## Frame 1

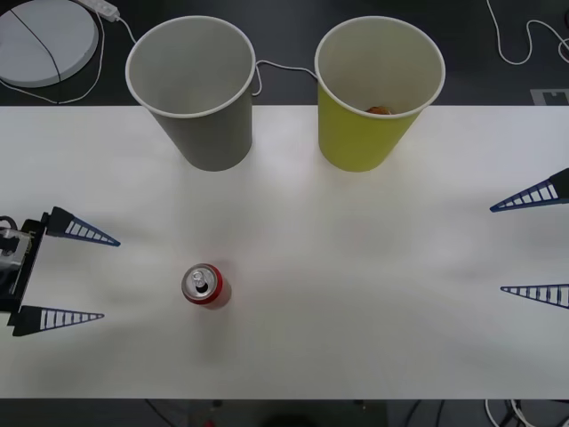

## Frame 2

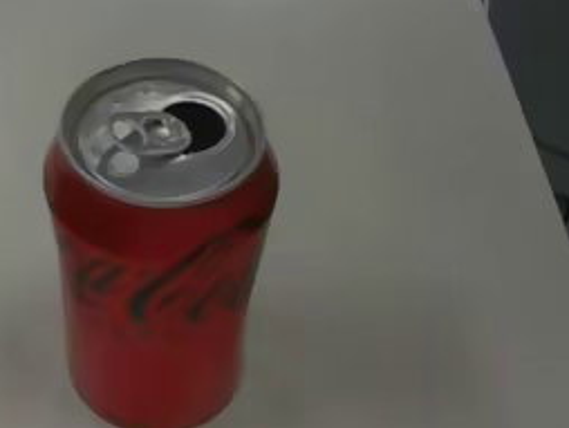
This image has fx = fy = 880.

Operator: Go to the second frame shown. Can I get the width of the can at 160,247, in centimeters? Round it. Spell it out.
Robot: six centimetres
